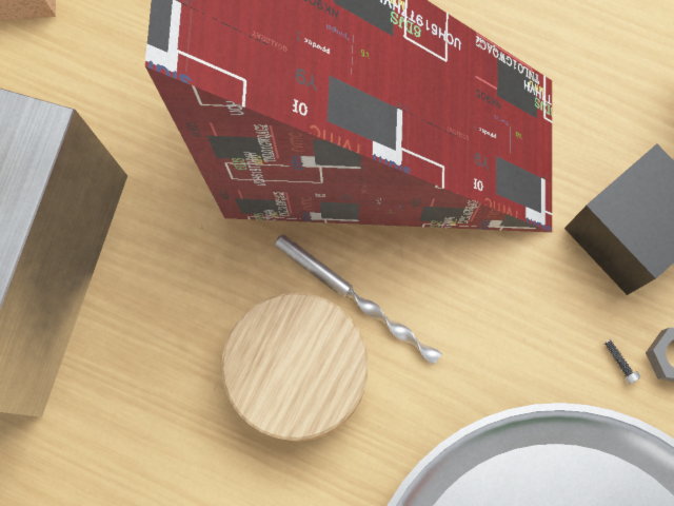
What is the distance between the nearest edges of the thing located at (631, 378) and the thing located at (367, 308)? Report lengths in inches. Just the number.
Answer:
2.5
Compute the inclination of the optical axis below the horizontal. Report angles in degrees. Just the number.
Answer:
78
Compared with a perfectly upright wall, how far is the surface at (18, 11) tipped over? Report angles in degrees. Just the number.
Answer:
0
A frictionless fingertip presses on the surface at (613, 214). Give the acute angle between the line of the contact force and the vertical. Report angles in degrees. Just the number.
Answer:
0
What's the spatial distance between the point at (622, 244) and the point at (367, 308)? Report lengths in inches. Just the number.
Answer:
3.9
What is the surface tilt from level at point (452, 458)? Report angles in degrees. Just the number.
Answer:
29
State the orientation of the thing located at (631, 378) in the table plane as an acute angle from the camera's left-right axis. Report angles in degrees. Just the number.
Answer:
59
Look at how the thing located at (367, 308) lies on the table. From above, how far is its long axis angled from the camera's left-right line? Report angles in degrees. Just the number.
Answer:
37
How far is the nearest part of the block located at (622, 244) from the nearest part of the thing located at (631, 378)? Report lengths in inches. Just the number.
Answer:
0.8
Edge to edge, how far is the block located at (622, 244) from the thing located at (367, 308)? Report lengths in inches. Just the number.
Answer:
2.8
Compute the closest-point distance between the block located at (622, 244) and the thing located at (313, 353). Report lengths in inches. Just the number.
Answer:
3.7
